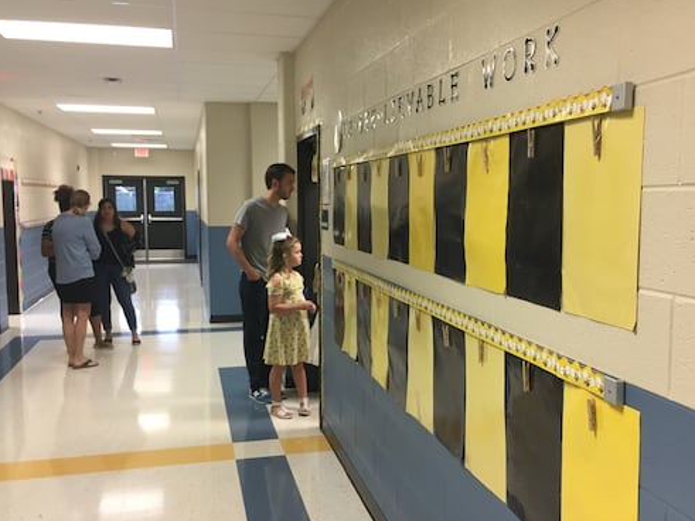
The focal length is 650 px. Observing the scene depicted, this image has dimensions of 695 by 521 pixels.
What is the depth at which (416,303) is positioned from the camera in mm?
2272

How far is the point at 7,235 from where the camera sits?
26.1 feet

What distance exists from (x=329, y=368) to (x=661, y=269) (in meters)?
2.87

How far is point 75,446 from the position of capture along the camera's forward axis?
3710 millimetres

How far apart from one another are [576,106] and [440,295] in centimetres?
89

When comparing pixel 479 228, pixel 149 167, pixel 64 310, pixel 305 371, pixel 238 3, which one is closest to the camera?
pixel 479 228

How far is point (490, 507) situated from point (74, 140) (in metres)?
13.1

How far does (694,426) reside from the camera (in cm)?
104

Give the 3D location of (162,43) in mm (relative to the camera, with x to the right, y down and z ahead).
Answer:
(-1321, -1551, 4727)

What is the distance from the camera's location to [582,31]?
1.34 m

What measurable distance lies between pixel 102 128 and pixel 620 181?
1070cm

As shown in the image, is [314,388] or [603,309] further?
[314,388]

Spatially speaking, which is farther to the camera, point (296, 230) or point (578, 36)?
point (296, 230)

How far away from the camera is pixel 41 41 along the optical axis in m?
4.68

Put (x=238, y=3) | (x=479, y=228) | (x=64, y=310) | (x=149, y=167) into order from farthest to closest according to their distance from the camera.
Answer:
(x=149, y=167), (x=64, y=310), (x=238, y=3), (x=479, y=228)

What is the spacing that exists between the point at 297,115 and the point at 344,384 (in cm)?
219

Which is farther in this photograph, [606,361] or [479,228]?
[479,228]

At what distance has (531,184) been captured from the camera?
152cm

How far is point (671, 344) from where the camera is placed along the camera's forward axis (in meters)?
1.09

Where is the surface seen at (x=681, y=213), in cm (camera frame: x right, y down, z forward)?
(56, -8, 106)

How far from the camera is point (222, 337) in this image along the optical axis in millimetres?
6576

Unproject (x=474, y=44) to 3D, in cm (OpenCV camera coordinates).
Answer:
(36, -61, 184)

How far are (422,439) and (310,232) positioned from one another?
2724mm
